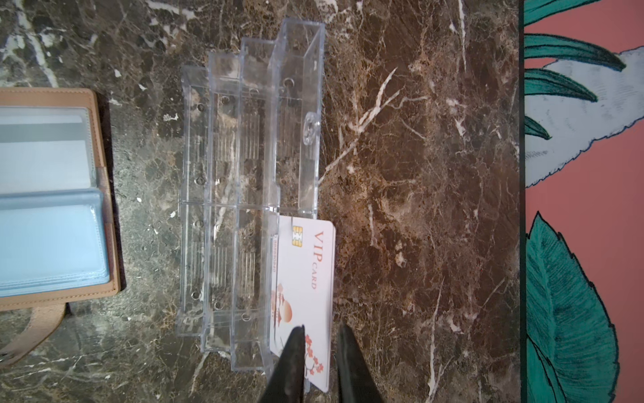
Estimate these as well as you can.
(1) Camera distance of pixel 521,44?
Solution: 0.282 m.
(2) Camera distance of pixel 327,295?
Solution: 0.120 m.
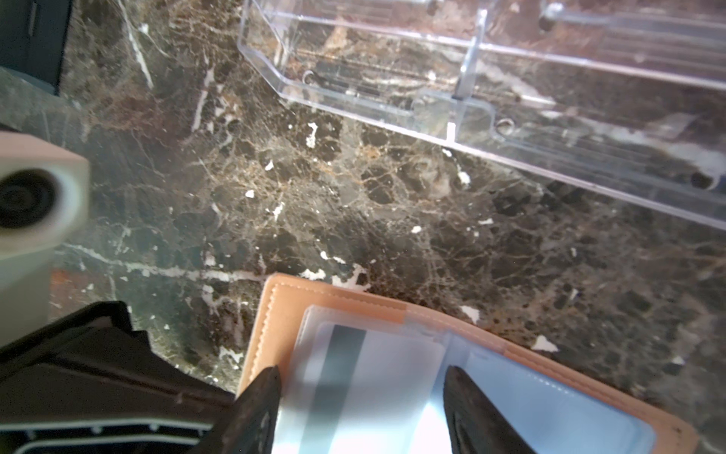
(3) Camera distance of pixel 440,100?
Solution: 0.113 m.
(4) Camera distance of pixel 350,412?
Solution: 0.087 m.
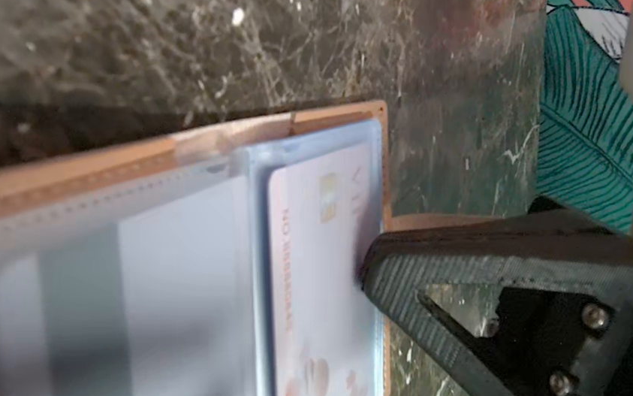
(5) Camera distance of pixel 94,258?
Solution: 0.073 m.
(6) Camera distance of pixel 37,255?
Solution: 0.066 m.
